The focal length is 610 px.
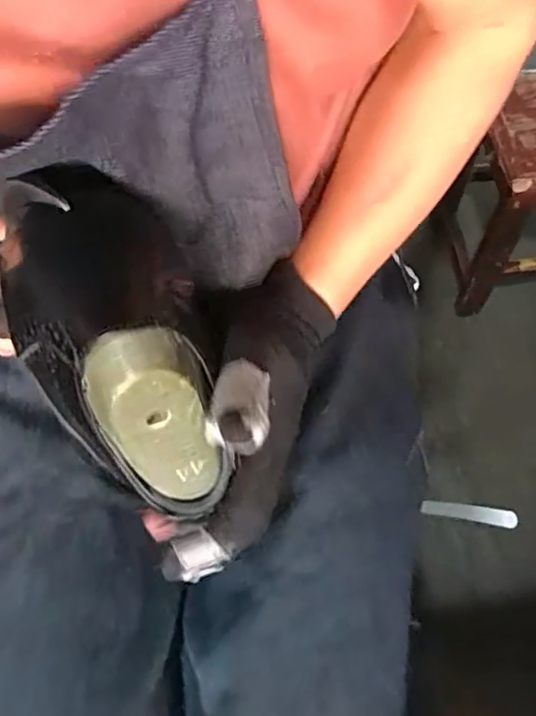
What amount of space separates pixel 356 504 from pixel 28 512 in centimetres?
20.4

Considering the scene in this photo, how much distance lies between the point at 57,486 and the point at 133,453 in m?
0.141

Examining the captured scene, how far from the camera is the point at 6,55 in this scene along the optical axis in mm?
222

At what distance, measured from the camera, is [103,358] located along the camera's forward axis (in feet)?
0.773

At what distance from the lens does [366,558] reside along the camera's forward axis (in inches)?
15.21

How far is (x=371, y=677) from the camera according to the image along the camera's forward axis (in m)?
0.359

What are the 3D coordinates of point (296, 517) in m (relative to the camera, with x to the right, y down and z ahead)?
(0.020, 0.096, 0.383)

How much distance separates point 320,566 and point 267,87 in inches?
10.71

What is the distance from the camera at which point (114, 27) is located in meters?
0.210

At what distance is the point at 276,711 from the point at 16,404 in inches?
9.82

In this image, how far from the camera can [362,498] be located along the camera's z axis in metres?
0.398

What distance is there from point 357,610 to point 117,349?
0.233 meters

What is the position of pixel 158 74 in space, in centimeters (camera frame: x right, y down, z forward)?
(-3.6, -9.6, 20.1)

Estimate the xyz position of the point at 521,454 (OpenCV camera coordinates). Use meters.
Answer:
(0.489, 0.179, 1.147)

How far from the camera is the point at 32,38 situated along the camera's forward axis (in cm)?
21.4

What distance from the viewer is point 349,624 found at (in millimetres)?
366

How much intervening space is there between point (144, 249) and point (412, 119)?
0.580 feet

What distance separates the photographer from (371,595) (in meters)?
0.379
